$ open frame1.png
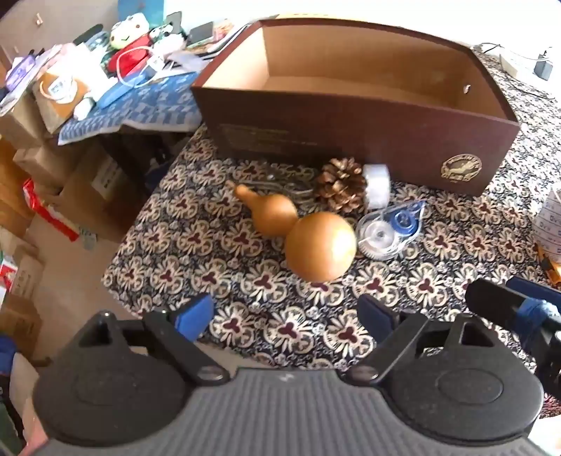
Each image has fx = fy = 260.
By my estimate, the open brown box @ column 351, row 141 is 21.5 cm from the camera.
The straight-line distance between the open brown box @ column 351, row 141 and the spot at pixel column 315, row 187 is 5.6 cm.
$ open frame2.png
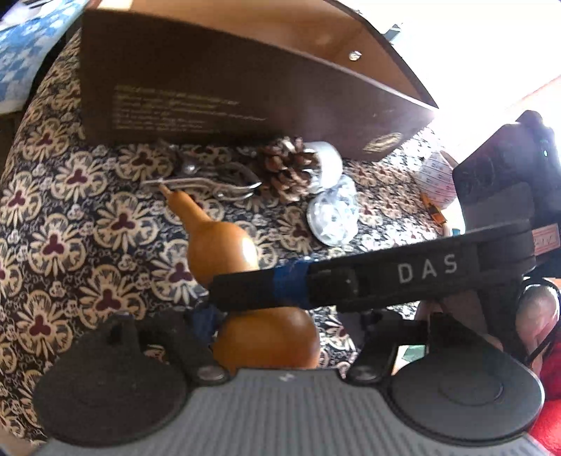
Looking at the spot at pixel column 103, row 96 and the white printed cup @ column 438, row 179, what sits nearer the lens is the spot at pixel column 103, row 96.
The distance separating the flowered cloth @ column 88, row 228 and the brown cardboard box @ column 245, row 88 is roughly 12.6 cm.
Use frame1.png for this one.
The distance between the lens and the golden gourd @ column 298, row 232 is 19.0 cm.
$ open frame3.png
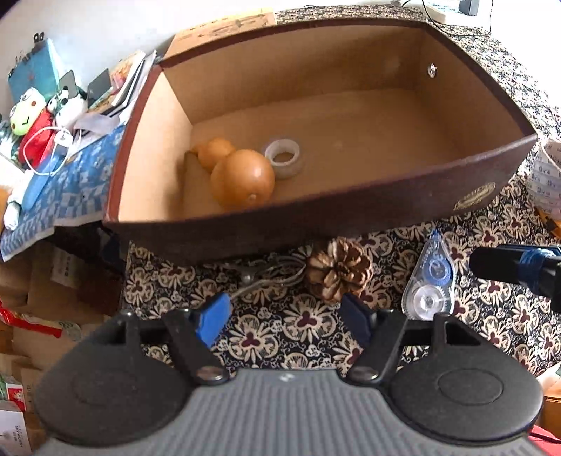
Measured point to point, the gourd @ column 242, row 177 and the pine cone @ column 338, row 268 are 10.1 cm apart.
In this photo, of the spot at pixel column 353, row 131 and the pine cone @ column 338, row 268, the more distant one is the spot at pixel column 353, row 131.
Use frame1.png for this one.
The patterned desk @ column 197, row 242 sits 25.1 cm from the camera.
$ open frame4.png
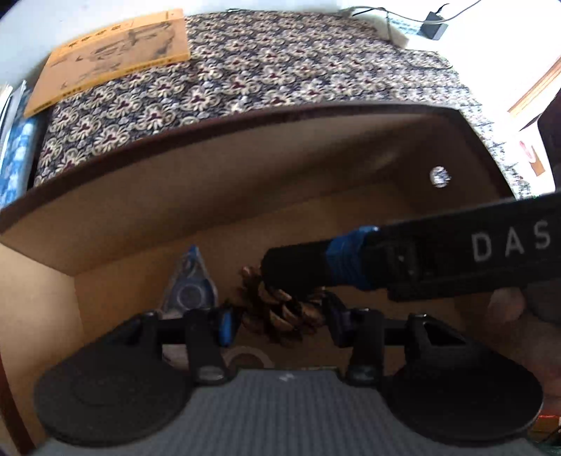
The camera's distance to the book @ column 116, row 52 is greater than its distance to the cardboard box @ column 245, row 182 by 8.0 cm.
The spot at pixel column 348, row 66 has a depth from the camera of 30.9 cm.
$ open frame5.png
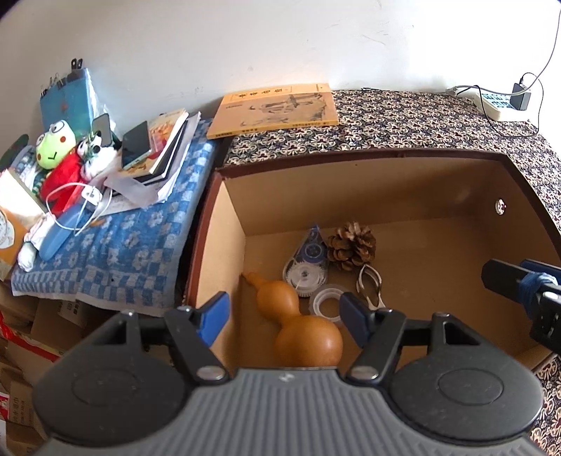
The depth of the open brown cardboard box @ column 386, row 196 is 25.9 cm.
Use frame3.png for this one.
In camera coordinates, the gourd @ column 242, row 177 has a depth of 20.0 cm.
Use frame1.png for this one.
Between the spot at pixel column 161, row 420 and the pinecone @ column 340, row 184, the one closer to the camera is the spot at pixel column 161, row 420.
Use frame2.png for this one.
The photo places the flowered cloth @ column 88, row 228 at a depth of 12.4 cm.
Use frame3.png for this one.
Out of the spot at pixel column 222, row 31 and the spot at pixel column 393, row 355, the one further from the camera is the spot at pixel column 222, row 31.
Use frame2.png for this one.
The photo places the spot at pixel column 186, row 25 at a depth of 7.9 cm.
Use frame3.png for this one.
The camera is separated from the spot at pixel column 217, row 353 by 19.9 cm.
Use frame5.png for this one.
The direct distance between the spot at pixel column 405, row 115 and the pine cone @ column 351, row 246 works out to 35.2 cm.
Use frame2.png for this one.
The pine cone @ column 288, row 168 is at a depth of 18.1 cm.
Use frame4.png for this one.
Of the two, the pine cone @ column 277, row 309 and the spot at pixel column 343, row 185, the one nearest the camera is the pine cone @ column 277, row 309.
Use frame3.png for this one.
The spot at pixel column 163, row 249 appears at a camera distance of 17.6 cm.
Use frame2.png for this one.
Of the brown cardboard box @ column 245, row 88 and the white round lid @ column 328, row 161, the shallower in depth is the brown cardboard box.
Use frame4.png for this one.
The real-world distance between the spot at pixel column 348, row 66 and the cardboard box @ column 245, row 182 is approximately 28.5 cm.
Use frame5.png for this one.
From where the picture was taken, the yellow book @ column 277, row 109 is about 47.2 cm away.
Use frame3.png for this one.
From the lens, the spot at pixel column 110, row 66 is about 47.8 cm away.
